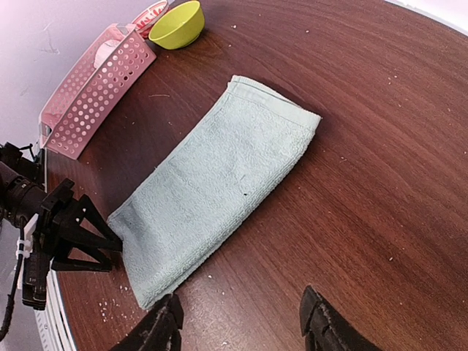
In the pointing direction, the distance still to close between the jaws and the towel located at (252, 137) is 180 mm.
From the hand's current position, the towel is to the right.
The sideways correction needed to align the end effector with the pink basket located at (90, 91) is 271 mm left.
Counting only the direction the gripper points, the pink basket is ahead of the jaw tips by 344 mm.
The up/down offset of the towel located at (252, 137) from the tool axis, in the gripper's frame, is 22 mm up.
